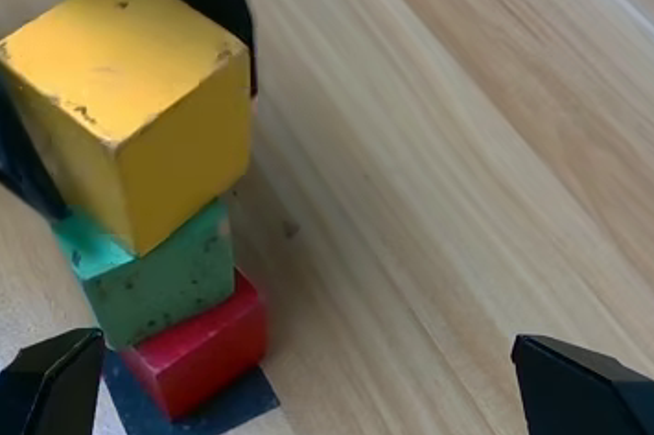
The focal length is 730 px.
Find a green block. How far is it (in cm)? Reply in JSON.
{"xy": [140, 295], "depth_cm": 18.9}
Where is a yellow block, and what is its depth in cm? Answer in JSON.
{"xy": [129, 87], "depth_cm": 15.3}
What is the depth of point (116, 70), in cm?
15.5
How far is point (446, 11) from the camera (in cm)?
33.4
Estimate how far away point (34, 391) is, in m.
0.10
